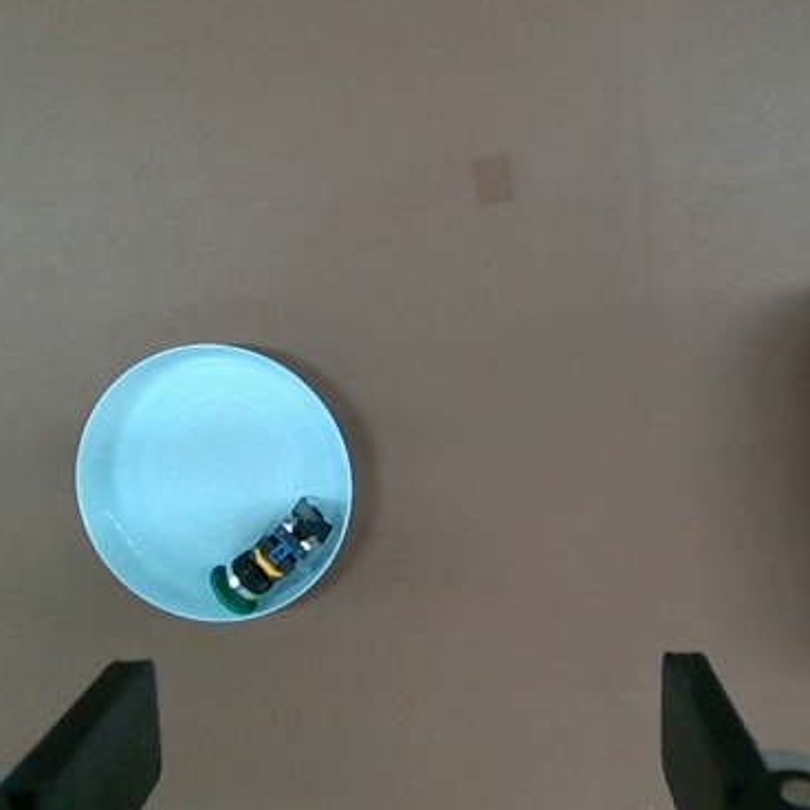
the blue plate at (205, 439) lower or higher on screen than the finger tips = higher
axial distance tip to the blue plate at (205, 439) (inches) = 15.9
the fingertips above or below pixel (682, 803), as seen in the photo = above
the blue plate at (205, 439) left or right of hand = left
